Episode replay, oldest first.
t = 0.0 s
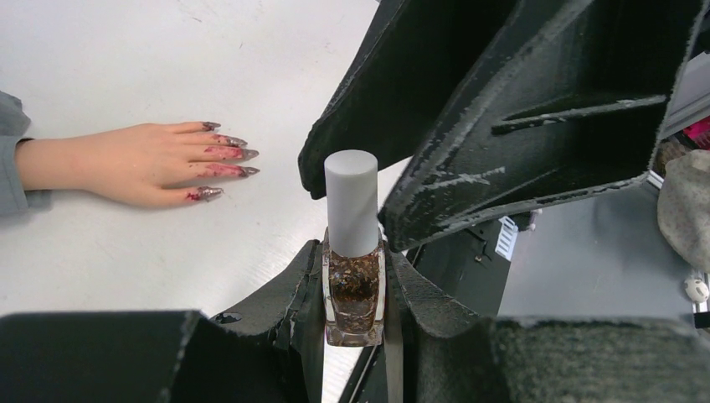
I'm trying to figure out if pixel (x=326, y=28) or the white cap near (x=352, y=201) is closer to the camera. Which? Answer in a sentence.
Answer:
Of the white cap near (x=352, y=201) and pixel (x=326, y=28), the one nearer the lens is the white cap near (x=352, y=201).
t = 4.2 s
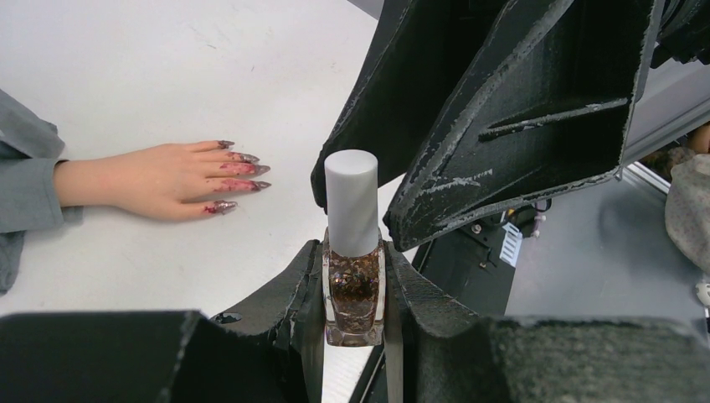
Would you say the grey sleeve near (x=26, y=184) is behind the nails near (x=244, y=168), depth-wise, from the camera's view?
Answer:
No.
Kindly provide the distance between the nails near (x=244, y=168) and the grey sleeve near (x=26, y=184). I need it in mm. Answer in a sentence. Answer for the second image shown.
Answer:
Going straight from the nails near (x=244, y=168) to the grey sleeve near (x=26, y=184) covers 202 mm.
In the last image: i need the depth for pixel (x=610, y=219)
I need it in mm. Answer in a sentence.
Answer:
From where the picture was taken, pixel (x=610, y=219) is about 671 mm away.
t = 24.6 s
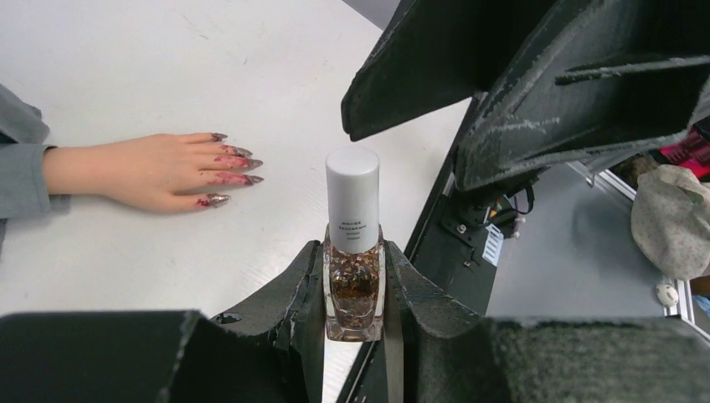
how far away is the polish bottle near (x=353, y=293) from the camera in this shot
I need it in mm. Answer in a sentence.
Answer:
The camera is separated from the polish bottle near (x=353, y=293) by 118 mm.
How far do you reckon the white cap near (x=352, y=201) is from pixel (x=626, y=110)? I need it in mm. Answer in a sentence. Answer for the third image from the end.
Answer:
The white cap near (x=352, y=201) and pixel (x=626, y=110) sit about 80 mm from each other.
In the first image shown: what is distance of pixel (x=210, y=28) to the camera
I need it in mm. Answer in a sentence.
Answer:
The distance between the lens and pixel (x=210, y=28) is 504 mm.
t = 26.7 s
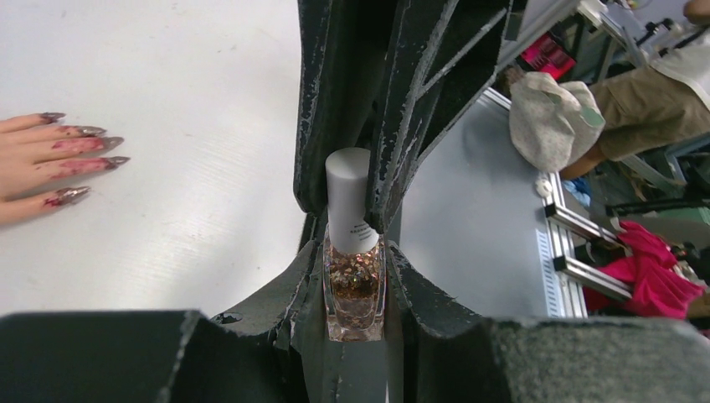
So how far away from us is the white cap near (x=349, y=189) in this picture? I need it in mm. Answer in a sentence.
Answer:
The picture puts the white cap near (x=349, y=189) at a depth of 101 mm.
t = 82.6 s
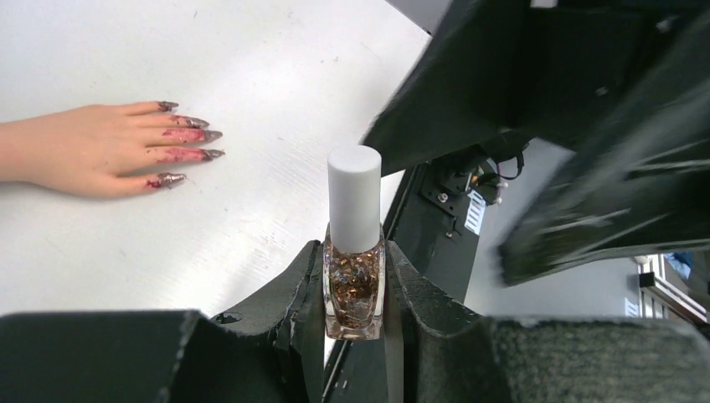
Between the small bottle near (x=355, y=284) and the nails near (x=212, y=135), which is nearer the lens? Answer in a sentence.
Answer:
From the camera's viewpoint, the closer of the nails near (x=212, y=135) and the small bottle near (x=355, y=284) is the small bottle.
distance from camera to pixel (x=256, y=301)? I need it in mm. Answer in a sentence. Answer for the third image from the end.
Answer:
From the lens, pixel (x=256, y=301) is about 86 mm away.
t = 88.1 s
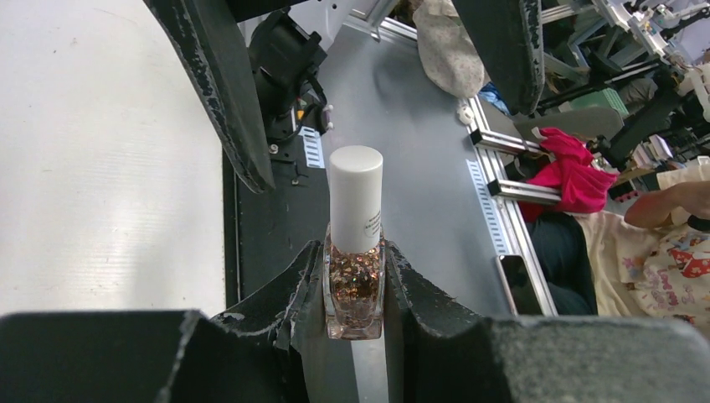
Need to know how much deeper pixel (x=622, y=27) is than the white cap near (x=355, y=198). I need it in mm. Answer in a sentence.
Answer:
Along the optical axis, pixel (x=622, y=27) is offset behind the white cap near (x=355, y=198) by 2328 mm.
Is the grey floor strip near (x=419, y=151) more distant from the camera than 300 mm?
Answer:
Yes.
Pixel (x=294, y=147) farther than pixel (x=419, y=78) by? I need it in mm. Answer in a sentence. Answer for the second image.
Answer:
The depth of pixel (x=294, y=147) exceeds that of pixel (x=419, y=78) by 378 mm.
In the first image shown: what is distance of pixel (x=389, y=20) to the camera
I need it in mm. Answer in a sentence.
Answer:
From where the picture was taken, pixel (x=389, y=20) is about 111 mm away.
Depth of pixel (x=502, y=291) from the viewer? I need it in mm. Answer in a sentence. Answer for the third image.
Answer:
The depth of pixel (x=502, y=291) is 552 mm.
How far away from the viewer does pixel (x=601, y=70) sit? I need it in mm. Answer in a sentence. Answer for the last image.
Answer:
Pixel (x=601, y=70) lies at roughly 2812 mm from the camera.
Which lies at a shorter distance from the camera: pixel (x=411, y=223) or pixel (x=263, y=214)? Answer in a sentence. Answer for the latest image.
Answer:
When pixel (x=411, y=223) and pixel (x=263, y=214) are compared by distance to the camera, the closer is pixel (x=263, y=214).
